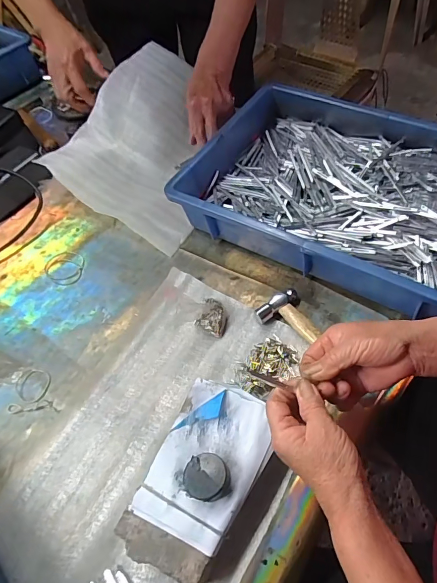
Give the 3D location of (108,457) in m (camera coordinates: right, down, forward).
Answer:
(-0.108, 0.176, 0.407)

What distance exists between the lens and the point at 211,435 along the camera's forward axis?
0.366 m

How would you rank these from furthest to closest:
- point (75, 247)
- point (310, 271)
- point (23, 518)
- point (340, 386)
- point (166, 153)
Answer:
point (166, 153) > point (75, 247) > point (310, 271) > point (23, 518) > point (340, 386)

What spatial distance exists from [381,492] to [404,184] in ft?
2.166

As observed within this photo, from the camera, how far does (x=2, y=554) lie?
14.90 inches

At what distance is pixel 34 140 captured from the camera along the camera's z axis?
737mm

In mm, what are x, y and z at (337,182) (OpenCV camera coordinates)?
(174, -152, 521)

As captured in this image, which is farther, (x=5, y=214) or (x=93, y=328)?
(x=5, y=214)

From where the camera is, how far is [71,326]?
1.732ft

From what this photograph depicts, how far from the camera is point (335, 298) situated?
473mm

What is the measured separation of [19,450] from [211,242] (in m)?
0.343

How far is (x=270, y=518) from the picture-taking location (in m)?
0.344

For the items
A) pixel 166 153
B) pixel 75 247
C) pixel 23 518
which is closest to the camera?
pixel 23 518

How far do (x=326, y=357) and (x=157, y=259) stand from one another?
319mm

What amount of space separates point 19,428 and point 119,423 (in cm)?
12.0

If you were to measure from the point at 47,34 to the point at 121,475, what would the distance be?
694 millimetres

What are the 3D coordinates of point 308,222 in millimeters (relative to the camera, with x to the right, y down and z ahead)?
(126, -89, 492)

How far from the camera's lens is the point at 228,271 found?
52.9 centimetres

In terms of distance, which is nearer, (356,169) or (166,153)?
(356,169)

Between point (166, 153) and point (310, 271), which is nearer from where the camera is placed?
point (310, 271)

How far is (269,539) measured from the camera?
0.340 metres

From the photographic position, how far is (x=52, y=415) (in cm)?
45.7

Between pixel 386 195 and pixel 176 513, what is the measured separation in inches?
17.58
